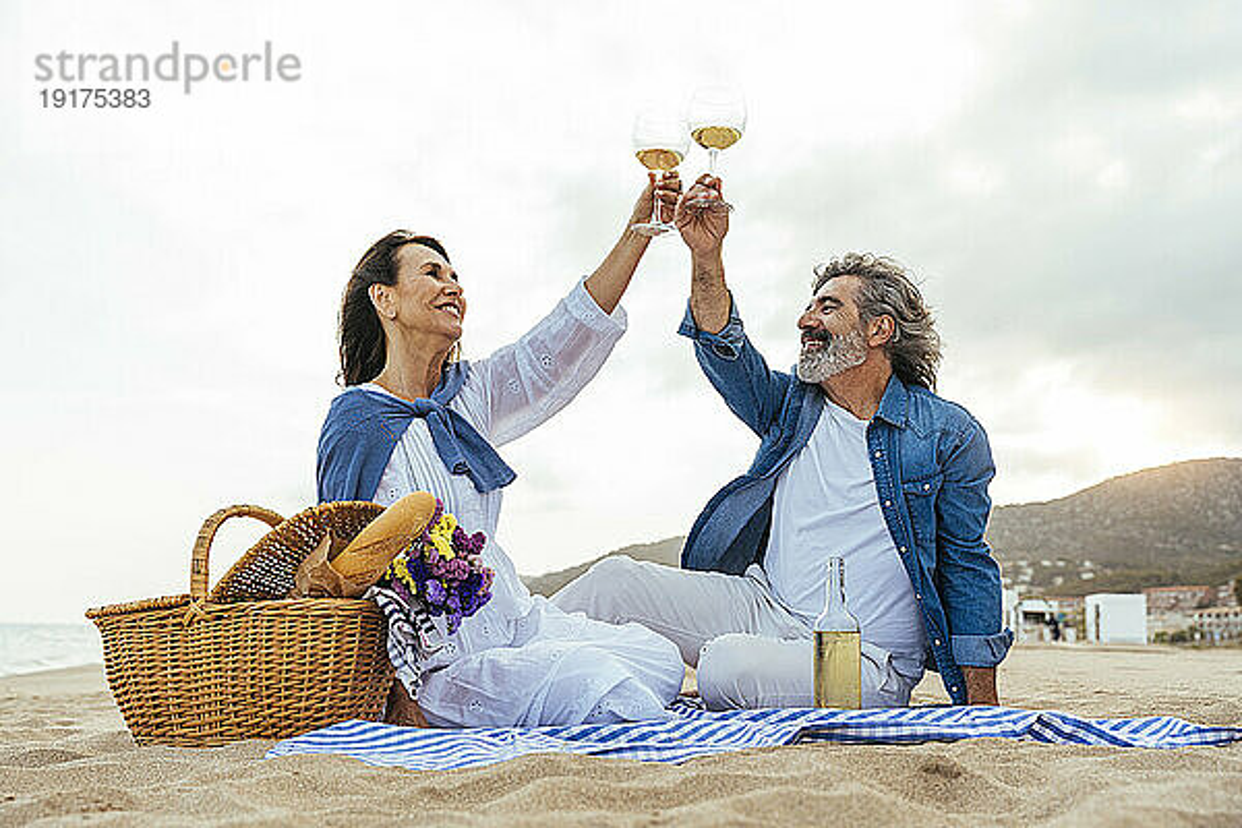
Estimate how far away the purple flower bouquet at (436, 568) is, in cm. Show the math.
Edges: (477, 531), (418, 614)
Real size ≈ 25.6 cm
Size in pixels = √((477 - 418)² + (614 - 531)²) = 102 px
Focal length ≈ 1140 px
Distance = focal length × real size / size in pixels = 1140 × 25.6 / 102 = 286.1 cm
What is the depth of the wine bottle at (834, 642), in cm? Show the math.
Edges: (837, 556), (837, 709)
Real size ≈ 38.6 cm
Size in pixels = 709 - 556 = 153 px
Distance = focal length × real size / size in pixels = 1140 × 38.6 / 153 = 287.6 cm
